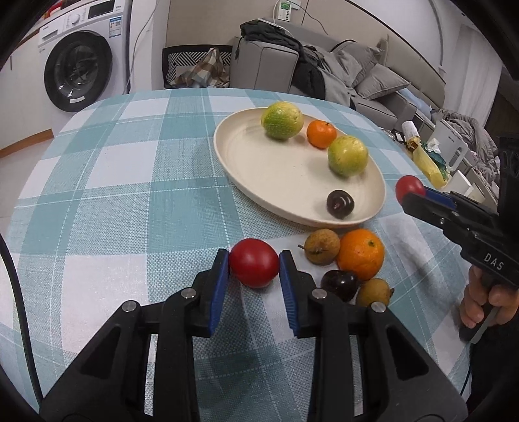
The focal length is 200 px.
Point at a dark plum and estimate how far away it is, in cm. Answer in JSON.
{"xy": [340, 204], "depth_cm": 16.2}
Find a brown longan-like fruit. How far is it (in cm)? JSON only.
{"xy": [322, 247], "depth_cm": 13.0}
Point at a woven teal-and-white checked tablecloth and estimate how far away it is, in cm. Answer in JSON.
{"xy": [114, 201], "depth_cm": 14.4}
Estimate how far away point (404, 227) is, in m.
0.19
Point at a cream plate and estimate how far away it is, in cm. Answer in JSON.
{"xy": [279, 175], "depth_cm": 19.7}
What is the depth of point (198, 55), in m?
1.14
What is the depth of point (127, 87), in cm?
79.4
